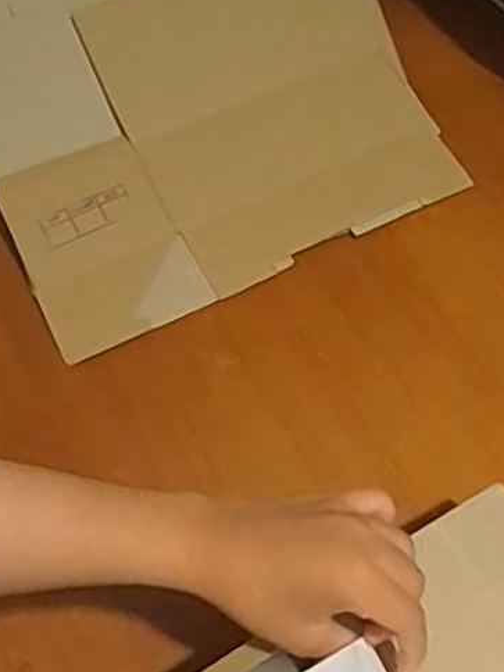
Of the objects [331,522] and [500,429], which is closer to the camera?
[331,522]

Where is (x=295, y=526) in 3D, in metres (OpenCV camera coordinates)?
(0.021, 0.094, 0.405)

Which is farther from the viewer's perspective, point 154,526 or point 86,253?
point 86,253

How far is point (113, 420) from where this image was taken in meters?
0.623

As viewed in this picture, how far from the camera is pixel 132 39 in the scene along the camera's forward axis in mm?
738

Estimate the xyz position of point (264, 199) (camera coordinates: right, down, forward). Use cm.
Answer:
(1.1, -12.5, 72.5)

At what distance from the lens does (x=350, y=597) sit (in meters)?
0.385

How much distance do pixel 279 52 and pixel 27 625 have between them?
1.787 ft

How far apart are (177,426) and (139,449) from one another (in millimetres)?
33

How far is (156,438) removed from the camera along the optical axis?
0.618 meters

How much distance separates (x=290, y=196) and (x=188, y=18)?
20.2cm

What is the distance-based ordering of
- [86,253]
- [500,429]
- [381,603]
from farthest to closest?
[86,253] → [500,429] → [381,603]

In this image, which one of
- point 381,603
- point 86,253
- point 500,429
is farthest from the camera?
point 86,253

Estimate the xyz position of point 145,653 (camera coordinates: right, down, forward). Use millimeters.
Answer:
(-68, 202, 528)

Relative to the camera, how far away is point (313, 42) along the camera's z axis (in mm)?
769

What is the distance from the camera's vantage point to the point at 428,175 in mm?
730

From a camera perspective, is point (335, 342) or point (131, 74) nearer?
point (335, 342)

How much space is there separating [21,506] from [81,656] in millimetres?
200

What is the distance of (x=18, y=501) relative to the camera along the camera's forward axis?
1.239 feet

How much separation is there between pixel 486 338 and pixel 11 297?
0.397 meters

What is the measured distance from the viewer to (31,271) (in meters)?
0.689

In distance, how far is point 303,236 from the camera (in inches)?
27.72

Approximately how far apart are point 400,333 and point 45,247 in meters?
0.313
